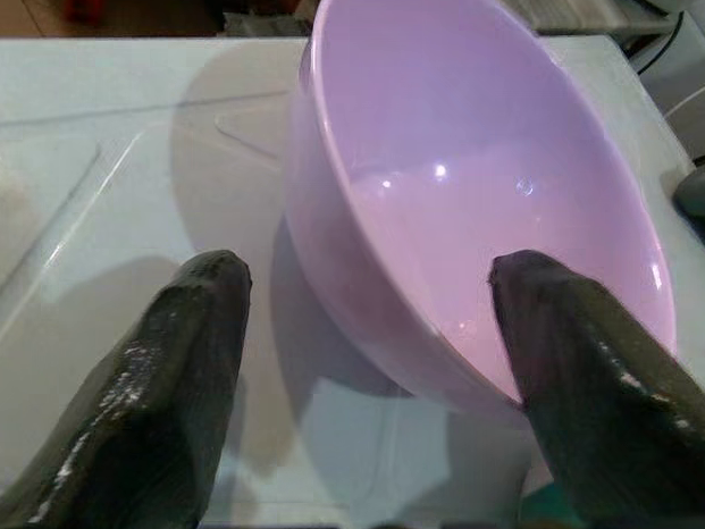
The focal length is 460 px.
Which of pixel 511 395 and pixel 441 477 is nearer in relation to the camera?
pixel 511 395

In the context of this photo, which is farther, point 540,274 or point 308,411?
point 308,411

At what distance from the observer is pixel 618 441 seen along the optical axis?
64 millimetres

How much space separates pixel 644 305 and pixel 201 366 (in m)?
0.161

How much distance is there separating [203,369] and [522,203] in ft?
0.557

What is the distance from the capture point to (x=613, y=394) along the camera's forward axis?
0.209 feet

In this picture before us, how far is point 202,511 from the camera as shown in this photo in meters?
0.071

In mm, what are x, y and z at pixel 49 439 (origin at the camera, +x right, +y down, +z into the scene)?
(-37, 22, 57)

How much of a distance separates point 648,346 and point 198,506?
0.070m

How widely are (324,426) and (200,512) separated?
0.216 feet

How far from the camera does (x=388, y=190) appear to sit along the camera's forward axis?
19.1 cm

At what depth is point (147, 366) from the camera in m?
0.061

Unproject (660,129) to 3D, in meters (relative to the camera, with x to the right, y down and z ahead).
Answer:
(0.285, -0.125, 0.425)

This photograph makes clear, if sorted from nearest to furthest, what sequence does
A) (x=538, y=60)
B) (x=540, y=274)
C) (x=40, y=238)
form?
(x=540, y=274) < (x=40, y=238) < (x=538, y=60)

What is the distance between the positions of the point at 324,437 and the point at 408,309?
0.059 meters

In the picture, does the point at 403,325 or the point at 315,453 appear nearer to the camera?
the point at 403,325

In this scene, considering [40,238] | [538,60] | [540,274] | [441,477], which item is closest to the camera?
[540,274]

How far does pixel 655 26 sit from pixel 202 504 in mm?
681

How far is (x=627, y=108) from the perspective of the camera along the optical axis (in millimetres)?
399

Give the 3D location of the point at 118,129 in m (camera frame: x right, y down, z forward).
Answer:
(-0.074, -0.043, 0.145)

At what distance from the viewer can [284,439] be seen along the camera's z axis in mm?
126

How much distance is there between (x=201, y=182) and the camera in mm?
151

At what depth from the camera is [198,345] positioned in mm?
67
